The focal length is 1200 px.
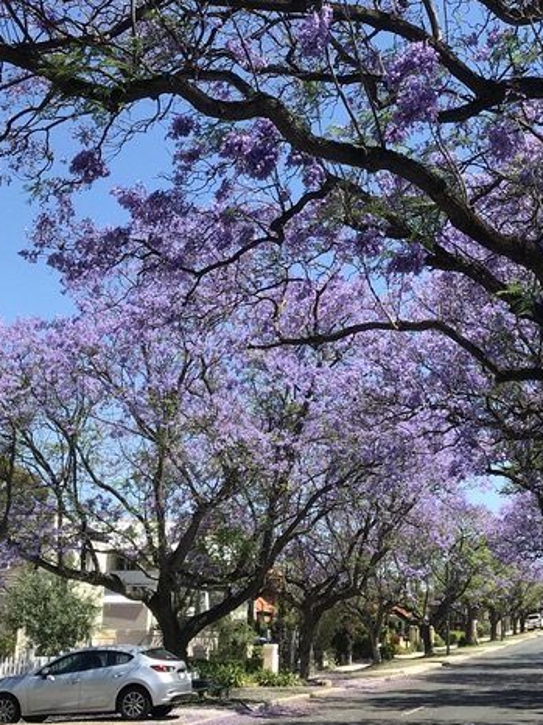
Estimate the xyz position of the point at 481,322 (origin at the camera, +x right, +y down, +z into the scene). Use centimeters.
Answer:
(274, -52, 1562)

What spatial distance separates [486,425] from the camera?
51.7 feet

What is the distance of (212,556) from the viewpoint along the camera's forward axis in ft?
104

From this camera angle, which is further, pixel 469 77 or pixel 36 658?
pixel 36 658

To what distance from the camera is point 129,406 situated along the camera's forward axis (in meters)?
26.8

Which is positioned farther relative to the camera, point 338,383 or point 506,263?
point 338,383

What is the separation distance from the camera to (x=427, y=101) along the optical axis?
7.29m

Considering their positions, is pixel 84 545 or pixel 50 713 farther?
pixel 84 545

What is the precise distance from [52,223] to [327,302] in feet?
33.8

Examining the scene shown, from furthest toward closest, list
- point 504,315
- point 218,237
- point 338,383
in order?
point 338,383, point 504,315, point 218,237

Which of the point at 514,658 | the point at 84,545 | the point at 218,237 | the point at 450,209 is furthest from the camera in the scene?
the point at 514,658

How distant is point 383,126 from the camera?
7.75m

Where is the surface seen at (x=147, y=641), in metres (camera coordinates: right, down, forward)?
(-5.09, 11.43, 52.51)

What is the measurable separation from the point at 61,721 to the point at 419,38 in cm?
1892

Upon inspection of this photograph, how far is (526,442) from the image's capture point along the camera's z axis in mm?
18428

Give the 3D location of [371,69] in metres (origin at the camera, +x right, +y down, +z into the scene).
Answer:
(0.69, -2.03, 8.14)

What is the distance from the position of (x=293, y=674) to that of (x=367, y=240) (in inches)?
1361

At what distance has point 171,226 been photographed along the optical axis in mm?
10814

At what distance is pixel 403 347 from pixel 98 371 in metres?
9.35

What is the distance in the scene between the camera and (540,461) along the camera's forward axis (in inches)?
774

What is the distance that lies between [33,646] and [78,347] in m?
12.3

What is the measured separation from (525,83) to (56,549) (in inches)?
840

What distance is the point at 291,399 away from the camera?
86.3ft
